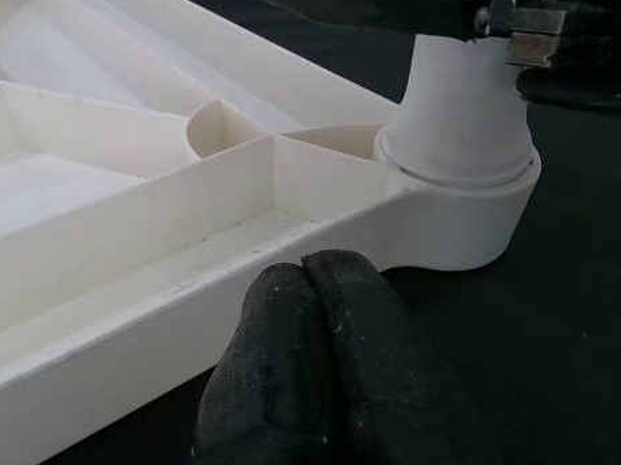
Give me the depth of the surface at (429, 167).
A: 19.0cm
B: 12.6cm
A: 19.0cm
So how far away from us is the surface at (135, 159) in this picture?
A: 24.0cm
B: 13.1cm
A: 24.0cm
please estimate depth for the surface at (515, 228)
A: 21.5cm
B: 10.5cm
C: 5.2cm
A: 21.5cm
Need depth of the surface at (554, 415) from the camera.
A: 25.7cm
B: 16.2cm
B: 16.2cm
